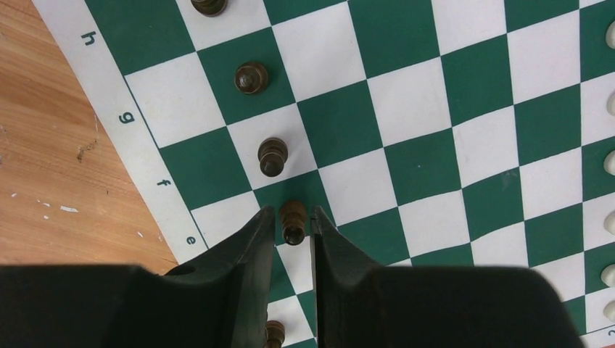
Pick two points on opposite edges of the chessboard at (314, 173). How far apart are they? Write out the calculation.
Physical size ≈ 27.5 cm
Edges: (129, 173), (608, 173)
Apparent size = 608 - 129 = 479 px
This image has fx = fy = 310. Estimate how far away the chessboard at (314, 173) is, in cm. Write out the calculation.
Distance = focal length · physical size / apparent size = 310 · 27.5 / 479 = 17.8 cm
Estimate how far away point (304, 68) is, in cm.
15.3
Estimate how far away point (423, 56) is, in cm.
15.5
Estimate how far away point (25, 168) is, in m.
0.159
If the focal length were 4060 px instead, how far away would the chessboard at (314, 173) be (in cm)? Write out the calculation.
Distance = focal length · physical size / apparent size = 4060 · 27.5 / 479 = 233.1 cm
